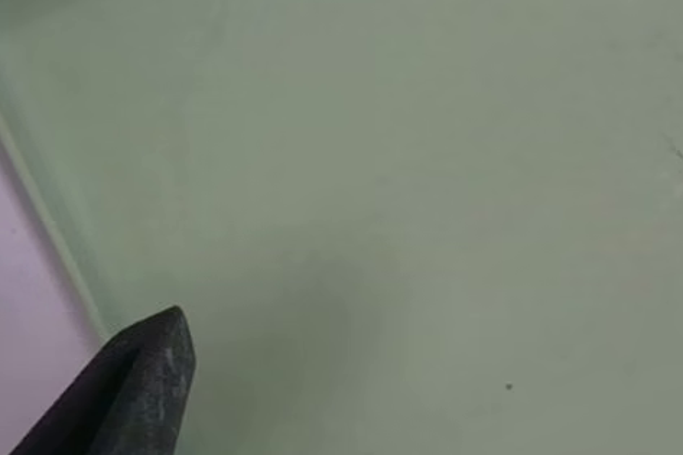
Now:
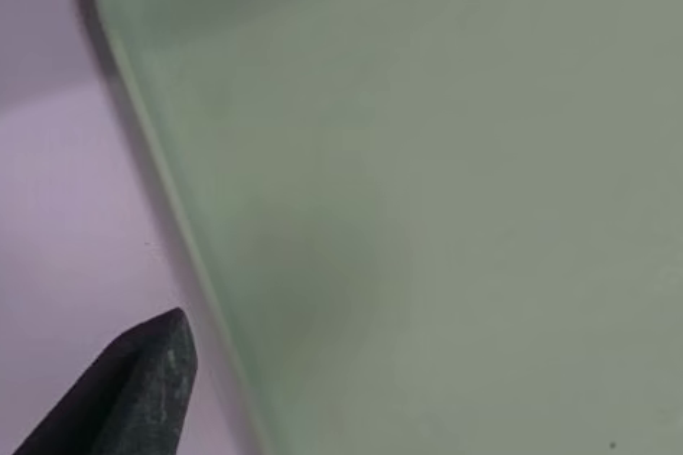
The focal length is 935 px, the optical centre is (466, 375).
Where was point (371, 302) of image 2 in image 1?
[244, 267]
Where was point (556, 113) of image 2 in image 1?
[415, 54]
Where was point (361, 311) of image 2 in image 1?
[235, 276]
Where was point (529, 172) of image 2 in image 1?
[393, 118]
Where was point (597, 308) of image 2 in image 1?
[477, 250]
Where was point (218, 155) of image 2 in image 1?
[73, 133]
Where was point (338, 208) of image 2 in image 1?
[201, 175]
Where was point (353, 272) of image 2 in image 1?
[222, 238]
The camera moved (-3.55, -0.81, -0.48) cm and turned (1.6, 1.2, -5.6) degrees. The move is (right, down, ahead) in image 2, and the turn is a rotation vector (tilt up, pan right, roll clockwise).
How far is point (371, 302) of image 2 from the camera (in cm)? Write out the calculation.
Same point in image 1: (244, 267)
Lens distortion: small
Without the rotation = (244, 267) rotated by (-1.6, -1.2, 5.6) degrees = (234, 271)
Parallax in x = 234 - 371 = -137 px
Pixels from centre = 234 - 466 = -232 px
Depth = (focal length * move right - pixels from centre * move ahead) / parallax = (935 * (-3.55) - (-232) * (-0.48)) / (-137) = (-3319.25 - 111.36) / (-137) = -3430.61 / (-137) = 25.0 cm
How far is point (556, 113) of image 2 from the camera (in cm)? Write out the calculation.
Same point in image 1: (415, 54)
Lens distortion: small
Without the rotation = (415, 54) rotated by (-1.6, -1.2, 5.6) degrees = (426, 78)
Parallax in x = 426 - 556 = -130 px
Pixels from centre = 426 - 466 = -40 px
Depth = (focal length * move right - pixels from centre * move ahead) / parallax = (935 * (-3.55) - (-40) * (-0.48)) / (-130) = (-3319.25 - 19.2) / (-130) = -3338.45 / (-130) = 25.7 cm
